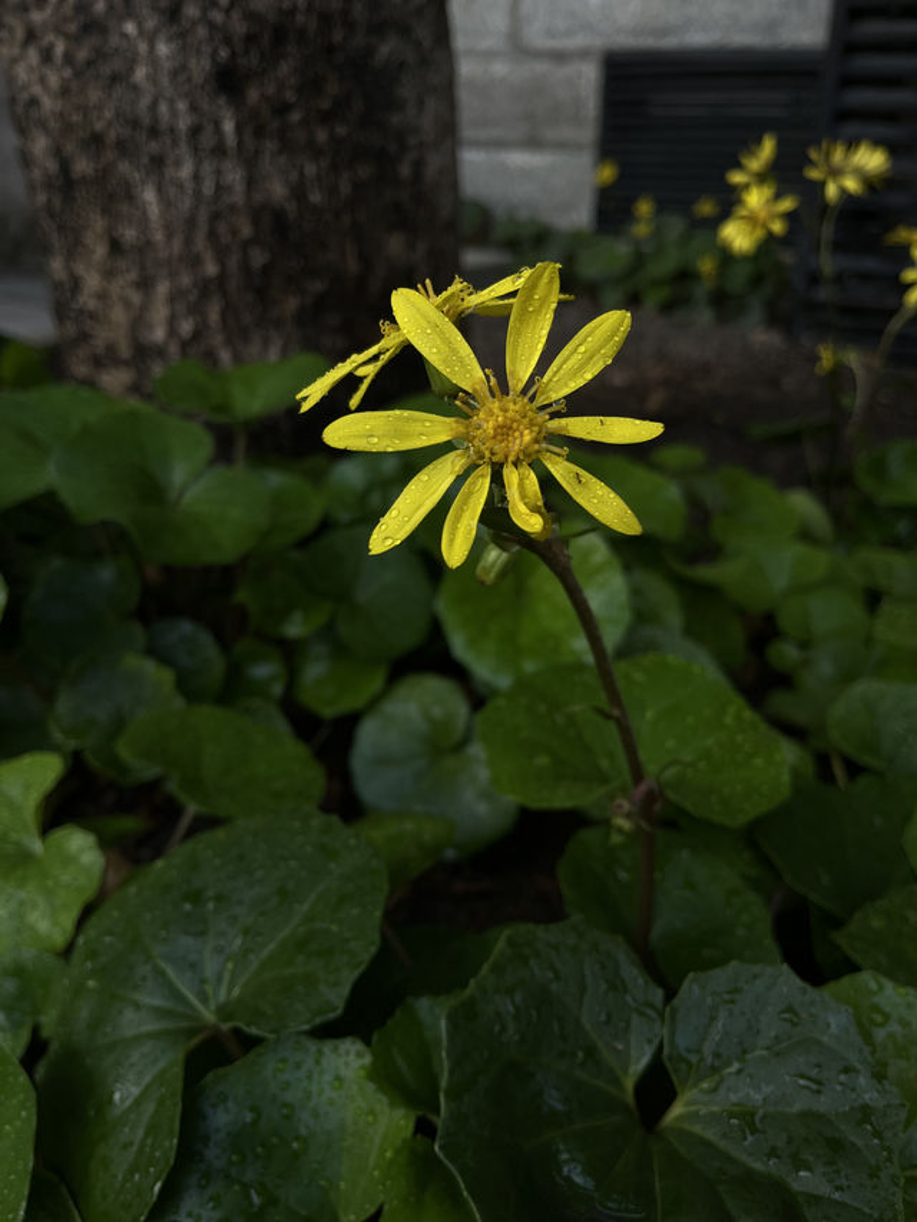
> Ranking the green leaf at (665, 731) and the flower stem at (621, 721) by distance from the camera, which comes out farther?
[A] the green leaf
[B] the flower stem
A
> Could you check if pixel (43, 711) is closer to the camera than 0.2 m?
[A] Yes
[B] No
B
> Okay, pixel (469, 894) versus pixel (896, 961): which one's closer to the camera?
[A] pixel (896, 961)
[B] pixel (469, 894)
A
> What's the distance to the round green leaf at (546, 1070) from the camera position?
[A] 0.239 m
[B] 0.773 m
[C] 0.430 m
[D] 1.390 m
A
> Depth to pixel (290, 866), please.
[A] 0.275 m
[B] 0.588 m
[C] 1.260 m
A
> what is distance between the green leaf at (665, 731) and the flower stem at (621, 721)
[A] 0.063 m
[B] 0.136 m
A
